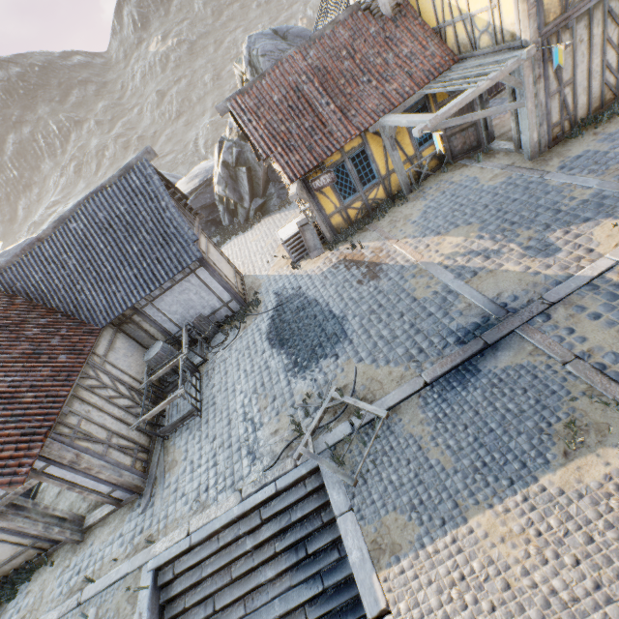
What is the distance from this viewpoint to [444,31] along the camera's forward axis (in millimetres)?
9664

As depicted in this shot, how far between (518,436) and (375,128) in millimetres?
9755

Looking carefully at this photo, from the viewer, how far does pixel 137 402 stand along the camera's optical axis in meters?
9.95

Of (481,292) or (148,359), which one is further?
(148,359)

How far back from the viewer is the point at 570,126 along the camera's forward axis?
9.12m

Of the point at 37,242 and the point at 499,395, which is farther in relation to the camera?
the point at 37,242

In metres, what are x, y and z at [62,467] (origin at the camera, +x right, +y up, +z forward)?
(-5.75, -3.68, 7.21)

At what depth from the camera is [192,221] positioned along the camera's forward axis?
1292cm

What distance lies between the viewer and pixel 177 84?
64.6m

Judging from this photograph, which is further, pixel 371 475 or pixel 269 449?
pixel 269 449

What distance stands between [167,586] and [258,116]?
13268 mm

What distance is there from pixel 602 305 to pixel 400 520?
5204 millimetres

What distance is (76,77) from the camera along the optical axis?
76.9 metres

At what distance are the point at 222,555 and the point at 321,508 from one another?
7.70ft

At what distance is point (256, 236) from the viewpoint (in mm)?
17500

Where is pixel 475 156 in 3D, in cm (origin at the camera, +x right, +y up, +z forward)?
(602, 556, 1123)

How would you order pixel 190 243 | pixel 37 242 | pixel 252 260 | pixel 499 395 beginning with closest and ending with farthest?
1. pixel 499 395
2. pixel 190 243
3. pixel 37 242
4. pixel 252 260

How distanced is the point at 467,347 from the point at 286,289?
700 centimetres

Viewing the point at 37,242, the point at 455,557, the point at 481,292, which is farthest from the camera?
the point at 37,242

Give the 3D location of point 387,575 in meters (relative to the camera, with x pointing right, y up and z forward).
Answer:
(1.16, -3.98, 4.62)

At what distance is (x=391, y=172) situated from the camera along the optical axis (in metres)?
11.5

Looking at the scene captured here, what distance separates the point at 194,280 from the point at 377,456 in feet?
28.4

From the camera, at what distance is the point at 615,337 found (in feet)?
16.9
